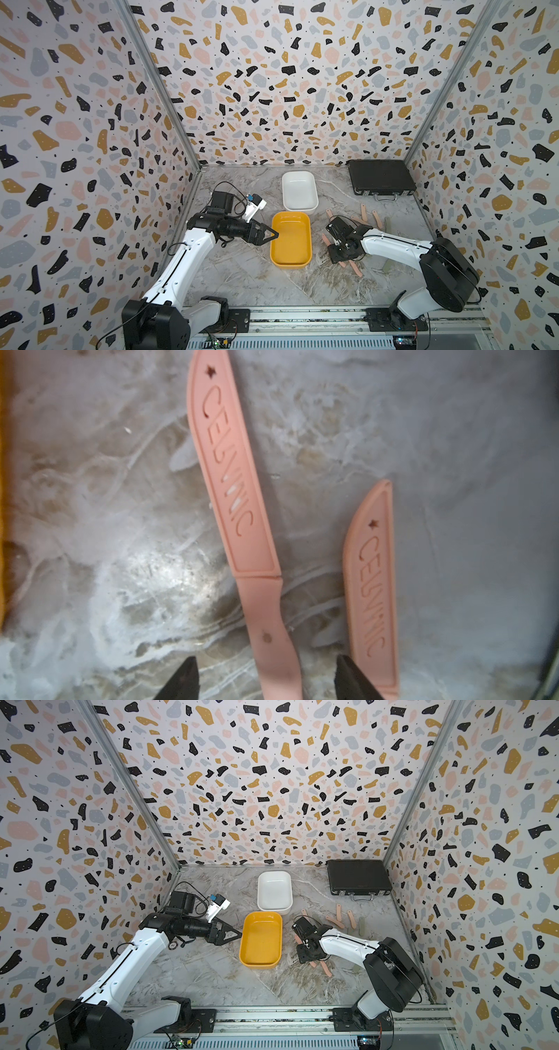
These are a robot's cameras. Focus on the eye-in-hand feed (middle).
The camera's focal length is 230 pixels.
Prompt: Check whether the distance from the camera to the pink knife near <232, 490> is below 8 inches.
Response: Yes.

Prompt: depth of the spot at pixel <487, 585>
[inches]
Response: Roughly 4.0 inches.

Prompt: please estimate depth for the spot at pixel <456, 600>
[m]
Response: Roughly 0.102 metres.

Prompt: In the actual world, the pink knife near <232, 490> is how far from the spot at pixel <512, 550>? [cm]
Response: Roughly 11.4 centimetres.

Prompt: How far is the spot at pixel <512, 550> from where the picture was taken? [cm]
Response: Roughly 9.8 centimetres.

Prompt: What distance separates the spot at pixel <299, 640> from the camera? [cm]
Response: Roughly 10.5 centimetres.

